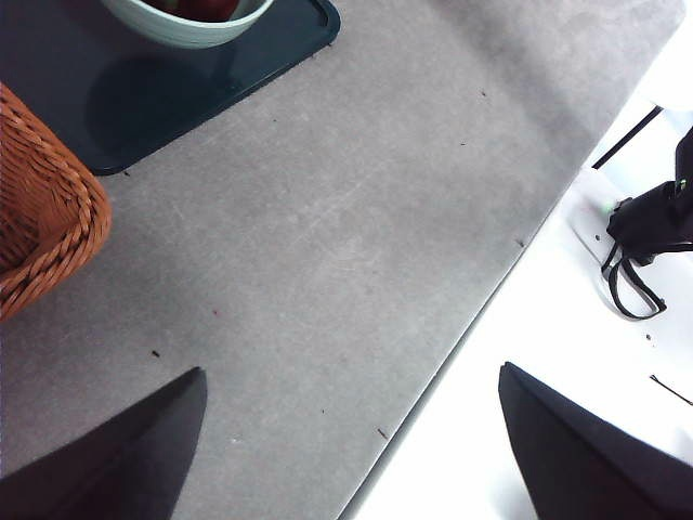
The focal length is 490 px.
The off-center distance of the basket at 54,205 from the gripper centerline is 162mm to the left.
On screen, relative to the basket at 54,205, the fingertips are lower.
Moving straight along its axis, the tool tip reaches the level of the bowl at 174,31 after 209mm.
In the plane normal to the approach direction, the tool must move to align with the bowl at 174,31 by 105mm to the left and 95mm up.
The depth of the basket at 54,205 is 266mm.
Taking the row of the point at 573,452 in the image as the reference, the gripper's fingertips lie above it.
